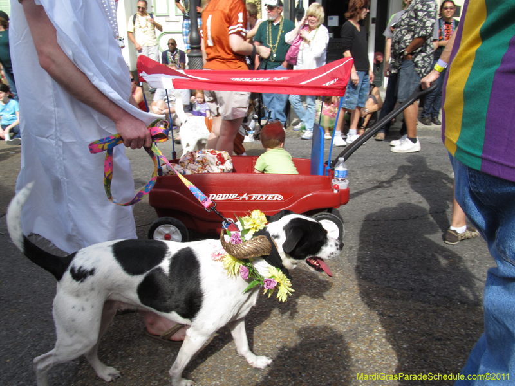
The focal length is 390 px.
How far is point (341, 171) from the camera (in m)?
3.299
